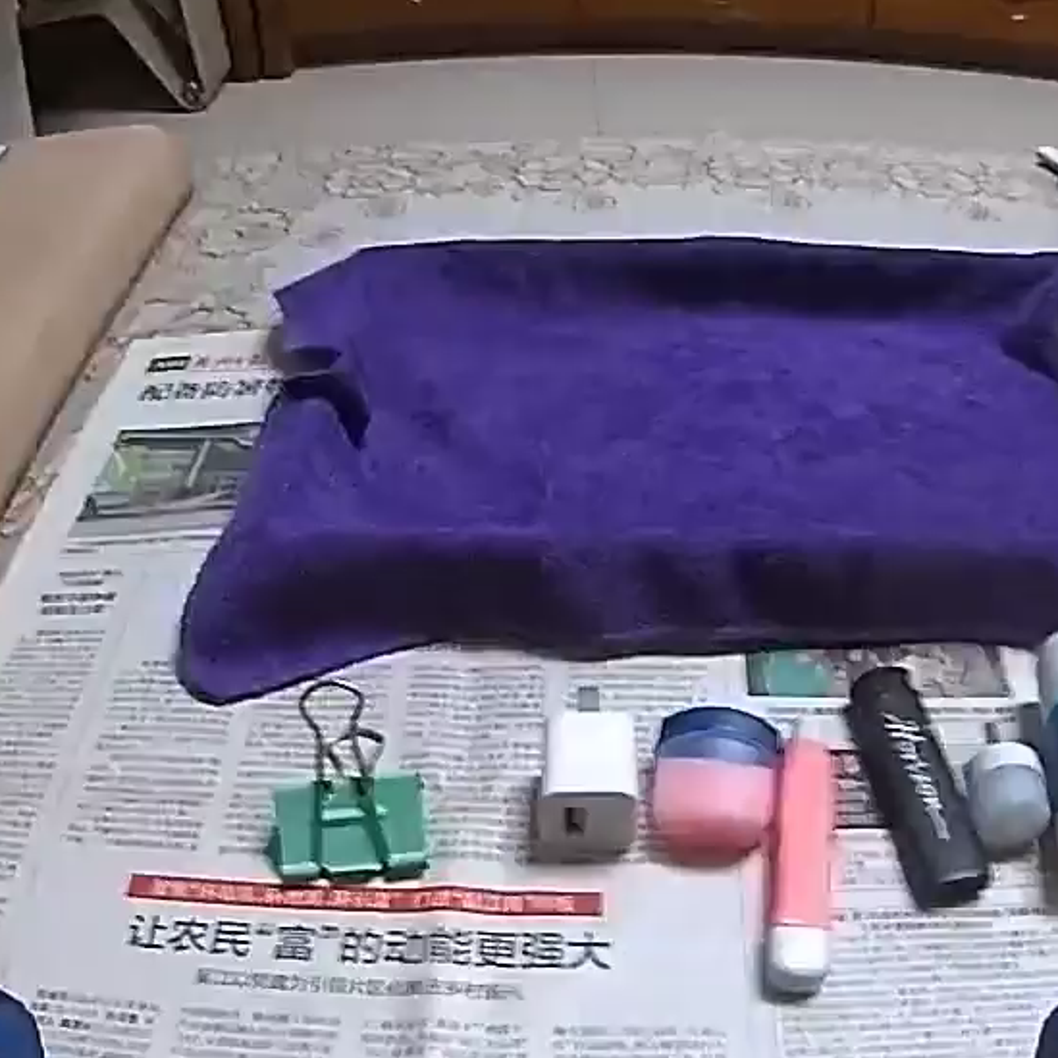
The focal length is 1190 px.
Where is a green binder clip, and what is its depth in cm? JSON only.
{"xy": [345, 816], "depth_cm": 32.0}
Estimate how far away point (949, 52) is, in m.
2.02
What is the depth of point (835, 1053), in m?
0.28
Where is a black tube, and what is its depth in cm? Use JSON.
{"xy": [918, 787], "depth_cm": 32.5}
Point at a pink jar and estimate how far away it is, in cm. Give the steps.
Location: (714, 787)
Endpoints: (701, 864), (723, 705)
Size in the image = √((723 − 701)² + (864 − 705)²) = 161 px
True size ≈ 4.4 cm
Depth = focal length × true size ÷ size in the image = 1190 × 4.4 ÷ 161 = 32.5 cm
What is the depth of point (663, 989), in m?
0.30
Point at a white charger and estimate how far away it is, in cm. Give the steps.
Location: (581, 796)
Endpoints: (585, 708), (585, 862)
Size in the image = 862 − 708 = 154 px
True size ≈ 4.3 cm
Depth = focal length × true size ÷ size in the image = 1190 × 4.3 ÷ 154 = 33.2 cm
